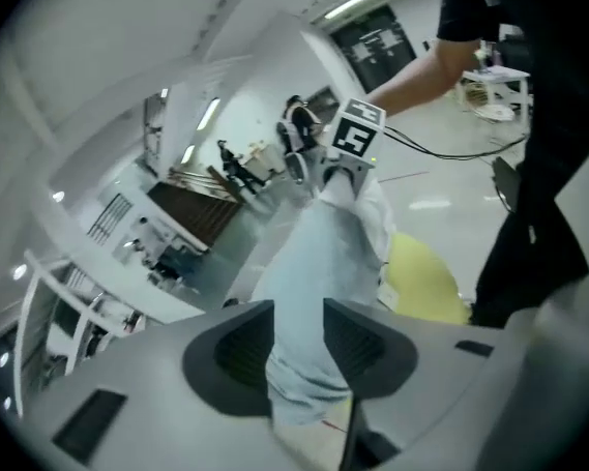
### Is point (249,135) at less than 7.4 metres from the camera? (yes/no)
yes

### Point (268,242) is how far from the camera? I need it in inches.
Looks like 88.4 inches.

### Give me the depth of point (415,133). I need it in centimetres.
Approximately 190.9 centimetres.

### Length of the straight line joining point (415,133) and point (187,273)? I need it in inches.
~217.5 inches

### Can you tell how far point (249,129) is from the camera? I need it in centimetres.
Looks like 338.3 centimetres.

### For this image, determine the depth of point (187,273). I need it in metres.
3.366 metres.

